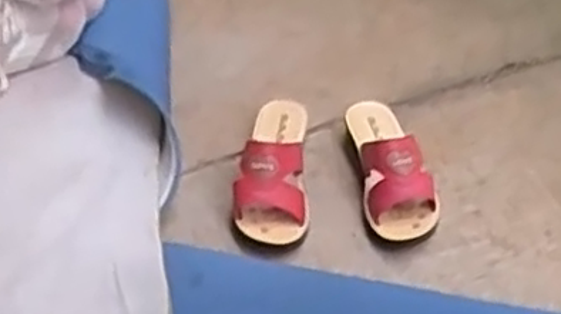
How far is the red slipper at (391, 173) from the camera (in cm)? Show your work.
Opposite edges: (377, 101), (407, 244)
True size parallel to the image plane ≈ 17.2 cm
Size in the image = √((407 − 377)² + (244 − 101)²) = 146 px
Focal length ≈ 900 px
Depth = focal length × true size / size in the image = 900 × 17.2 / 146 = 106.0 cm
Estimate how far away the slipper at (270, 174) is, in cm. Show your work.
Opposite edges: (273, 100), (273, 248)
True size parallel to the image plane ≈ 17.2 cm
Size in the image = 248 − 100 = 148 px
Depth = focal length × true size / size in the image = 900 × 17.2 / 148 = 104.6 cm
